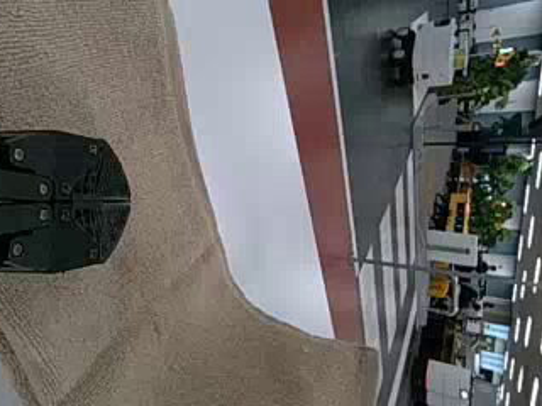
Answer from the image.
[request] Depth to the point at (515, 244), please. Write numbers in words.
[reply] One thousand two hundred ninety-three centimetres
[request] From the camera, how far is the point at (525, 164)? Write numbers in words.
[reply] One thousand two hundred twenty-six centimetres
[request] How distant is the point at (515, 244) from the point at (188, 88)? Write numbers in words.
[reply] One thousand five hundred twenty-six centimetres
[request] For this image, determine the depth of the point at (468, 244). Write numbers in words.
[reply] Seven hundred twenty-three centimetres
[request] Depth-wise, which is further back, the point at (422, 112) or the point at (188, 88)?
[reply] The point at (422, 112)
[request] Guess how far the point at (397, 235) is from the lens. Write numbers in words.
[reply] Five hundred fifty-six centimetres
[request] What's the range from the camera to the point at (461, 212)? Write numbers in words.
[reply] Eight hundred sixty-one centimetres
